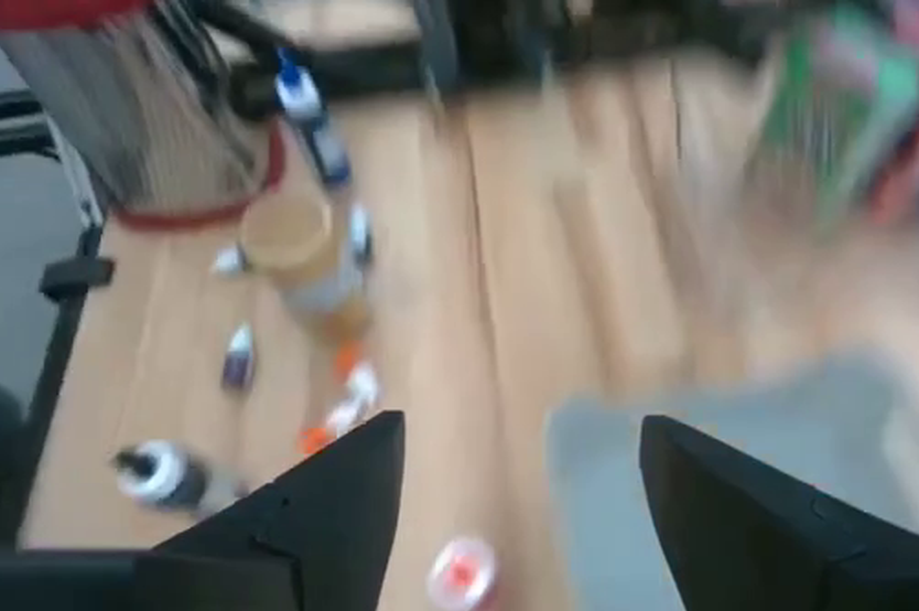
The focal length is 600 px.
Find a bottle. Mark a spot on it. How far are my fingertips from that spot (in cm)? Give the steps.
Where the fingertips would meet: at (536, 433), depth ≈ 10.9 cm
Bottle: at (297, 94), depth ≈ 44.6 cm
Forward = object depth - fingertip depth = 44.6 - 10.9 = 33.7 cm
Right of the fingertips ≈ -14.8 cm
Down from the fingertips ≈ -19.8 cm
Straight-line distance = √(forward² + right² + down²) = √(33.7² + (-14.8)² + (-19.8)²) = 41.8 cm
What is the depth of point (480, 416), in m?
0.409
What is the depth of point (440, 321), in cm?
44.8
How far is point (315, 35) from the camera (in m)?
0.625
